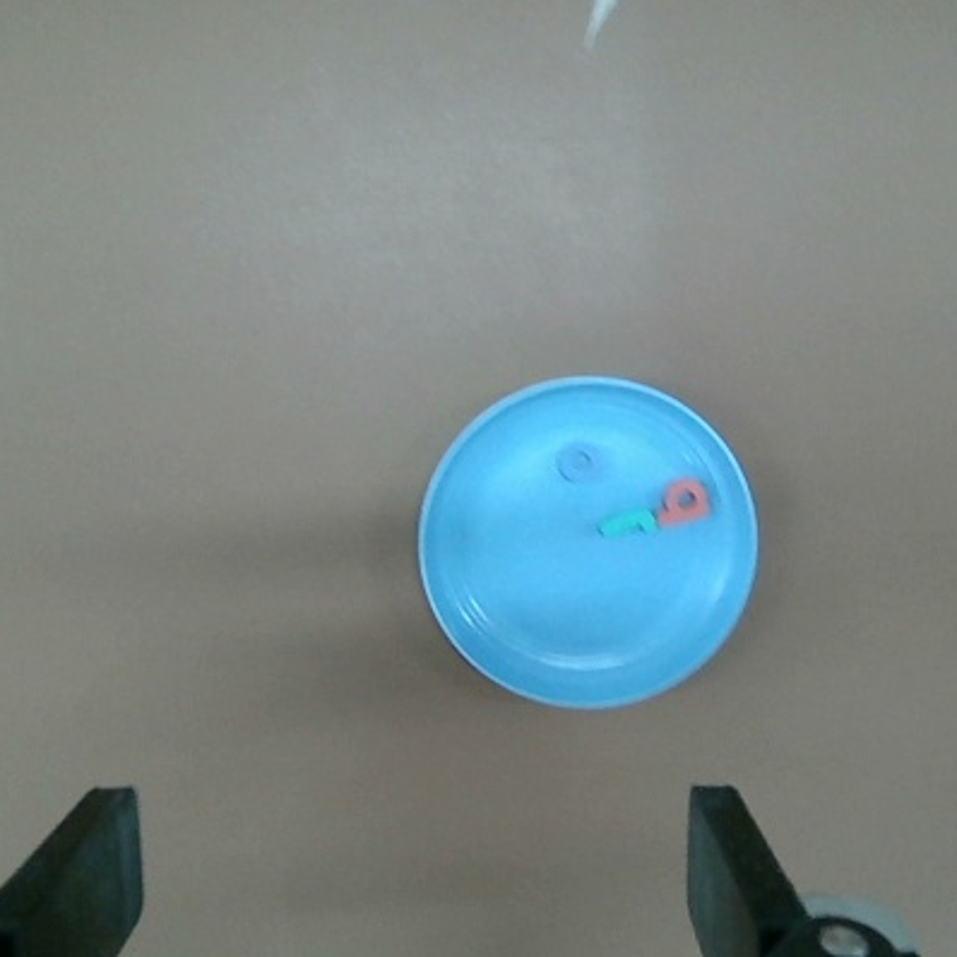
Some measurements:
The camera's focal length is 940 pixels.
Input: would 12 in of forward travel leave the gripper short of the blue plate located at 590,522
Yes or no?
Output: yes
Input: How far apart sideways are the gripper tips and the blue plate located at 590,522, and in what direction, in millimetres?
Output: Close to 78 mm to the right.
